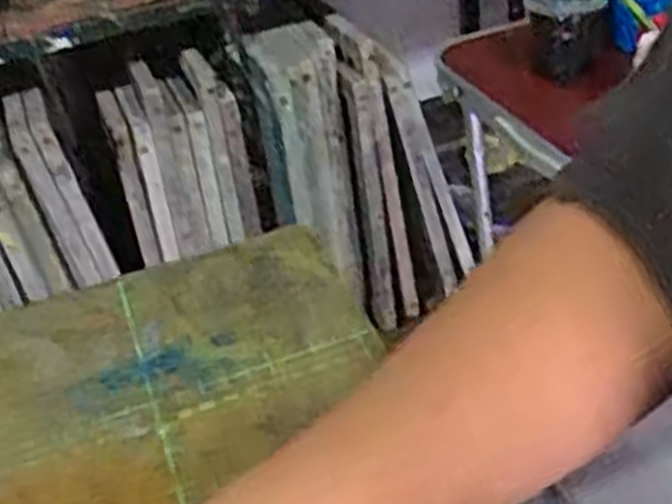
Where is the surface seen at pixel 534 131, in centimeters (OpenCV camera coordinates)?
(23.3, -14.2, 112.3)

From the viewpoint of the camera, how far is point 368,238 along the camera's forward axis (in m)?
1.514

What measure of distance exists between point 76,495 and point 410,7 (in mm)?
1167

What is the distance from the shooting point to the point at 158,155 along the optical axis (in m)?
1.359

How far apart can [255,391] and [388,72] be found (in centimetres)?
103.2

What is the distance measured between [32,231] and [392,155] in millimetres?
528

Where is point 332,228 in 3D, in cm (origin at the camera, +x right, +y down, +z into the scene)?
(-0.5, -3.5, 146.4)

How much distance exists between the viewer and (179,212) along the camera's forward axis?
1435mm

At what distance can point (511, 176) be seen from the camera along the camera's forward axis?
6.377 feet

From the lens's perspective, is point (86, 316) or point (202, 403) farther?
point (86, 316)

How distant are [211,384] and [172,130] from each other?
3.224 ft

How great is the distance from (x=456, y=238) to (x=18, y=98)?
0.752 meters

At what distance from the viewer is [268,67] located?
1474mm

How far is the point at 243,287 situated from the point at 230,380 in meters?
0.064

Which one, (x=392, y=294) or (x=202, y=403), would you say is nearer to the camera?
(x=202, y=403)

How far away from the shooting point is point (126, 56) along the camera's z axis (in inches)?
54.03

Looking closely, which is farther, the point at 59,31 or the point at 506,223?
the point at 506,223

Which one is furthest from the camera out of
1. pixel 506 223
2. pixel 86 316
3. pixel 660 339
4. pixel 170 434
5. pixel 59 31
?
pixel 506 223

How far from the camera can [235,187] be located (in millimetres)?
1461

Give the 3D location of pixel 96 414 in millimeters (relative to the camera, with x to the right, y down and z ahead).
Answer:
(-97, 66, 407)

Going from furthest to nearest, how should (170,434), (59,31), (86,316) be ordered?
(59,31) > (86,316) > (170,434)

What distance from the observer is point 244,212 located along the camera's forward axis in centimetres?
150.1

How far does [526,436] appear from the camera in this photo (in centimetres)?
30.2
